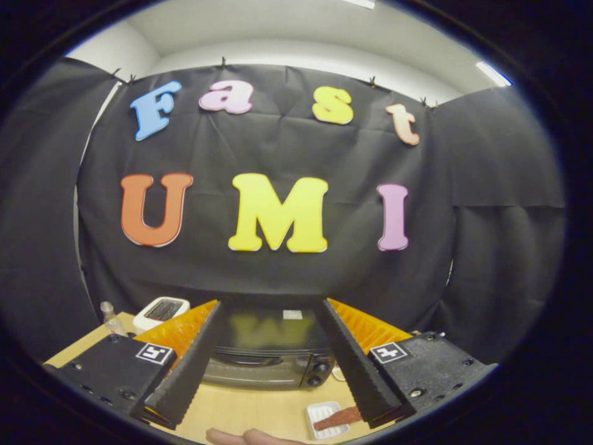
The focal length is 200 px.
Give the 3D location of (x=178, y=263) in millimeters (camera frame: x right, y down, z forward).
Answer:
(-423, 172, 618)

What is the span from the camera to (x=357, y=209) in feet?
2.542

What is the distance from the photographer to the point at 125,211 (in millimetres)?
565

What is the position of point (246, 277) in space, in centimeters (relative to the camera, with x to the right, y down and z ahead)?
(-17.6, 22.4, 66.9)

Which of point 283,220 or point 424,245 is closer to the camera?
point 283,220

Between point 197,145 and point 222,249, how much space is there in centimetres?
47.1

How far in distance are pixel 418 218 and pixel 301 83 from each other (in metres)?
0.938

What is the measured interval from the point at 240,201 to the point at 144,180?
412mm

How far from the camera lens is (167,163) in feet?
2.040

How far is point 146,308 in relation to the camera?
1.341 feet

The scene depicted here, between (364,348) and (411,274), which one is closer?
(364,348)

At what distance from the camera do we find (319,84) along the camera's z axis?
76.7 cm

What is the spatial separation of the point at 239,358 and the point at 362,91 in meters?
1.344

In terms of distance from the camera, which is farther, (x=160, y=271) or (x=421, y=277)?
(x=421, y=277)

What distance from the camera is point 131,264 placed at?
0.564 metres

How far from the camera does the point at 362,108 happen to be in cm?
81.0

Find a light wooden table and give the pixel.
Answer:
(249, 411)

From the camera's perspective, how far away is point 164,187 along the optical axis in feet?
2.026
